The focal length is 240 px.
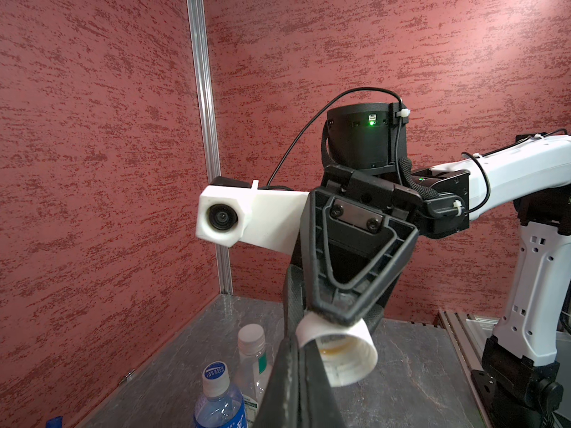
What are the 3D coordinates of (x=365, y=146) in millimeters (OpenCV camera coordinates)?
(70, -55, 205)

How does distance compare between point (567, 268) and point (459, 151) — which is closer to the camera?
point (567, 268)

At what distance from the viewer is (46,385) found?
17.83 inches

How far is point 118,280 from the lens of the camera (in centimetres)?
56.6

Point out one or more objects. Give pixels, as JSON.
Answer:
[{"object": "white cap", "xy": [347, 351]}]

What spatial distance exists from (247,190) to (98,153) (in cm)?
50.6

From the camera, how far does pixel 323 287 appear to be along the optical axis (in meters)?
0.09

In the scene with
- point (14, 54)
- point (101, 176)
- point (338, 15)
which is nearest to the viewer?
point (14, 54)

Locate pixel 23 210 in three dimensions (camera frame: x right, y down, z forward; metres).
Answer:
(-0.421, -0.006, 0.411)

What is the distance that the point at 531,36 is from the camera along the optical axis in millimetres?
523

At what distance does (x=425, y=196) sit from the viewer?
0.21 metres

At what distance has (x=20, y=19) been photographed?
401 millimetres

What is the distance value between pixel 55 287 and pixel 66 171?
0.20 m

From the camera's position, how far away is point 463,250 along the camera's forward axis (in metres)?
0.65

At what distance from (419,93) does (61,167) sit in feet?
2.66

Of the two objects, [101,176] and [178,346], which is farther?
[178,346]

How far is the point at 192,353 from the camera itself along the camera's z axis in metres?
0.62

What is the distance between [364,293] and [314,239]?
0.109 ft
